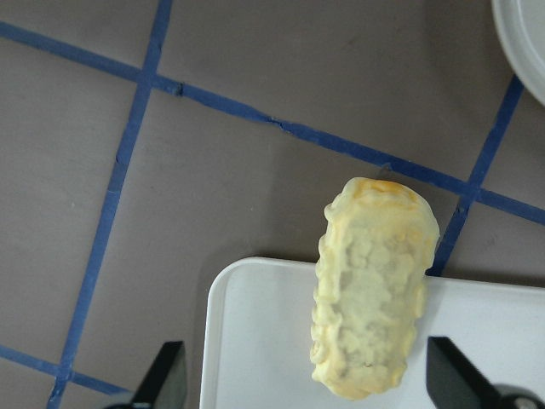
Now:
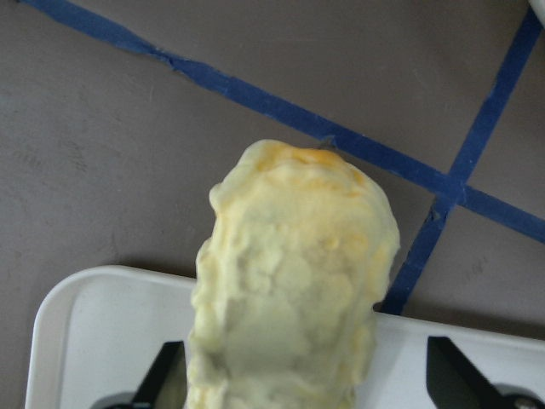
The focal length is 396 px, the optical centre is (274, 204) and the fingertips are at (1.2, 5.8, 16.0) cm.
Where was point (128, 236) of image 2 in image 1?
[259, 237]
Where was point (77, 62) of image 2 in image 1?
[221, 131]
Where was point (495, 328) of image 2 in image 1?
[505, 281]
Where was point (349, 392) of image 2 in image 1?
[413, 323]
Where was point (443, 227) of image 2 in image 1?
[466, 216]
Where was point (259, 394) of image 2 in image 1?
[360, 326]
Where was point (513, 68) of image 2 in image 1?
[507, 109]
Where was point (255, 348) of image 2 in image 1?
[357, 299]
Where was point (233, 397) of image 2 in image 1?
[345, 329]
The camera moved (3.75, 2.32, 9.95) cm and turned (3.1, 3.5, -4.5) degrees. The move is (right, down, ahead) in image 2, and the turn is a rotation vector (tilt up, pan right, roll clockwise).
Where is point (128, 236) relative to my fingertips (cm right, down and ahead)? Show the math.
In image 1: (259, 237)
Lens distortion: small
Corrected for the turn = (259, 237) rotated by (-3.1, -3.5, 4.5) degrees = (231, 257)
Shift in x = 231 - 128 = 103 px
Pixels from centre = 231 - 274 = -43 px
Depth = (focal length * move right - pixels from centre * move ahead) / shift = (396 * 3.75 - (-43) * 9.95) / 103 = (1485 - (-427.85)) / 103 = 1912.85 / 103 = 18.6 cm
Right of the camera = (x - centre x) * depth / focal length = (128 - 274) * 18.6 / 396 = -6.9 cm
Down from the camera = (y - centre y) * depth / focal length = (236 - 204) * 18.6 / 396 = 1.5 cm
From the fingertips = (right, down, depth) - fingertips = (-6.9, 1.5, 18.6) - (1.2, 5.8, 16.0) = (-8.1, -4.3, 2.6) cm
Between the fingers? no
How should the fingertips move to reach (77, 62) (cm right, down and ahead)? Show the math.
In image 1: (221, 131)
Lens distortion: small
Corrected for the turn = (221, 131) rotated by (-3.1, -3.5, 4.5) degrees = (202, 147)
Shift in x = 202 - 77 = 125 px
Pixels from centre = 202 - 274 = -72 px
Depth = (focal length * move right - pixels from centre * move ahead) / shift = (396 * 3.75 - (-72) * 9.95) / 125 = (1485 - (-716.4)) / 125 = 2201.4 / 125 = 17.6 cm
Right of the camera = (x - centre x) * depth / focal length = (77 - 274) * 17.6 / 396 = -8.8 cm
Down from the camera = (y - centre y) * depth / focal length = (62 - 204) * 17.6 / 396 = -6.3 cm
From the fingertips = (right, down, depth) - fingertips = (-8.8, -6.3, 17.6) - (1.2, 5.8, 16.0) = (-10.0, -12.1, 1.6) cm
Between the fingers? no
